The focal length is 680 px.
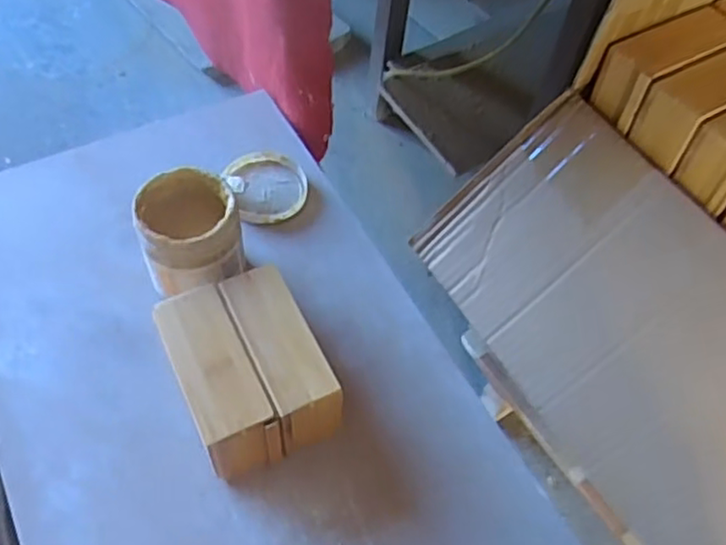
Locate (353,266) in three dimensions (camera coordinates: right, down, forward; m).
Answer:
(-0.009, -0.005, 0.637)

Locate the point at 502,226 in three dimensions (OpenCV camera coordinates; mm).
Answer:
(126, -42, 619)

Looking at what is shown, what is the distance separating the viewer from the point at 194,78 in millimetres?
1373

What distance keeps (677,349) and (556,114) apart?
0.745 ft

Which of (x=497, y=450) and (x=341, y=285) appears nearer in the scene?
(x=497, y=450)

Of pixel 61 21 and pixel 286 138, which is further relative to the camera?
pixel 61 21

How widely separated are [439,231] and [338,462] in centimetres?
23.9

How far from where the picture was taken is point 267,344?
506 mm

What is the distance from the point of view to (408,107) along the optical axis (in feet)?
3.612

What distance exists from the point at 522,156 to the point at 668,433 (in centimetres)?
26.4

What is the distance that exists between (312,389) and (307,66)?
1.135 feet

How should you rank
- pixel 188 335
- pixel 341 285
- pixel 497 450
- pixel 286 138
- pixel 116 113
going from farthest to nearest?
pixel 116 113
pixel 286 138
pixel 341 285
pixel 497 450
pixel 188 335

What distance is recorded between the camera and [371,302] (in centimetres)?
61.6

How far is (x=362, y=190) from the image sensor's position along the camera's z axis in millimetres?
1191

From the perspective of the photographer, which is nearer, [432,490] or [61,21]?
[432,490]

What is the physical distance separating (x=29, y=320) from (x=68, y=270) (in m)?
0.057

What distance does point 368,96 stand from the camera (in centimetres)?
136.8

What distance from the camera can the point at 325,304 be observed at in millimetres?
605

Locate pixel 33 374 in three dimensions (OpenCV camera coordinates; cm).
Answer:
(-27.2, 8.4, 56.3)

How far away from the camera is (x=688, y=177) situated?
0.548 metres

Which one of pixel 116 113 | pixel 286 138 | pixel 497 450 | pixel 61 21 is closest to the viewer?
pixel 497 450

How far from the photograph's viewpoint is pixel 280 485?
0.523m

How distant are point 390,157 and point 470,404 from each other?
0.750 meters
